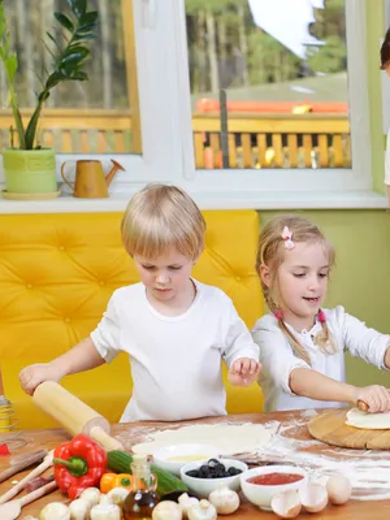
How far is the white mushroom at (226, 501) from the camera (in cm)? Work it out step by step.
Edges: (208, 500), (240, 500)
Real span ≈ 4.8 cm
Apparent span = 240 - 208 = 32 px
Focal length ≈ 1000 px
Depth = focal length * real span / apparent span = 1000 * 4.8 / 32 = 150.0 cm
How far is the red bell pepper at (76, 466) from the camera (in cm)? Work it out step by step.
Edges: (74, 436), (74, 498)
Real span ≈ 9.9 cm
Apparent span = 498 - 436 = 62 px
Depth = focal length * real span / apparent span = 1000 * 9.9 / 62 = 159.7 cm
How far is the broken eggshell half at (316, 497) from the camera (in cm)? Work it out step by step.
Edges: (314, 482), (314, 513)
Real span ≈ 4.5 cm
Apparent span = 513 - 482 = 31 px
Depth = focal length * real span / apparent span = 1000 * 4.5 / 31 = 145.2 cm
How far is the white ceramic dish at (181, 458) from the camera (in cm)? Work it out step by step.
Edges: (154, 463), (217, 450)
Real span ≈ 10.9 cm
Apparent span = sqrt((217 - 154)^2 + (463 - 450)^2) = 64 px
Depth = focal length * real span / apparent span = 1000 * 10.9 / 64 = 170.3 cm
